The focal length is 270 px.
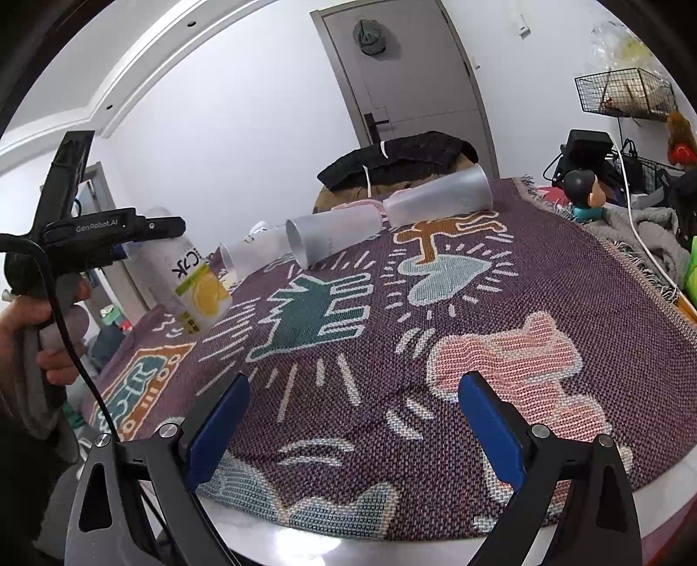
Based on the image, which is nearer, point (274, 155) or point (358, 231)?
point (358, 231)

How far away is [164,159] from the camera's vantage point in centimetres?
167.0

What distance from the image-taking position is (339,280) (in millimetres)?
347

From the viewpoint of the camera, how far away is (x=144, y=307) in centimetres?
236.0

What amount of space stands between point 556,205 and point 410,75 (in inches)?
61.04

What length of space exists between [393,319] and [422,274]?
0.079 meters

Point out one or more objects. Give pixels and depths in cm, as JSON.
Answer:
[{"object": "patterned purple woven cloth", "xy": [479, 305], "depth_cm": 21.5}]

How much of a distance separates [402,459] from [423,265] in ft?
0.761

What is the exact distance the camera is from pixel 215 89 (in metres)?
1.352

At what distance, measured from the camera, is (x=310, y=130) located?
1.524 meters

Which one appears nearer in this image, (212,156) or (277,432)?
(277,432)

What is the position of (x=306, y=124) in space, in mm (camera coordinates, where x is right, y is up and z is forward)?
(-304, 1165, 1502)

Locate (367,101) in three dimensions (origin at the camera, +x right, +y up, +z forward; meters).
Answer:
(0.096, 1.259, 1.372)

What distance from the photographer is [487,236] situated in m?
0.326

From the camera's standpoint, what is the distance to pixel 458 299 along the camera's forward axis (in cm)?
23.4

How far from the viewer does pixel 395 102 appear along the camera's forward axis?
1354 mm

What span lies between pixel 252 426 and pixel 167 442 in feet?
0.443

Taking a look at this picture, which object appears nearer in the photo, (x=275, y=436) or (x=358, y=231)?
(x=275, y=436)
